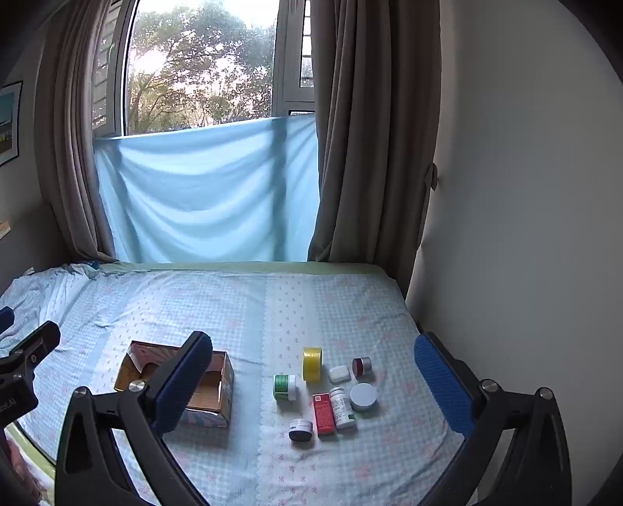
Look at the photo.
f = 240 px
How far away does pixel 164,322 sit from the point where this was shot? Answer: 71.0 centimeters
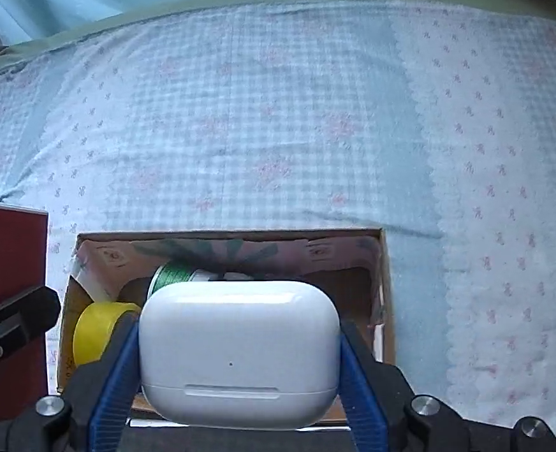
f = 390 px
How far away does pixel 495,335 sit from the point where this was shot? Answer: 36.9 centimeters
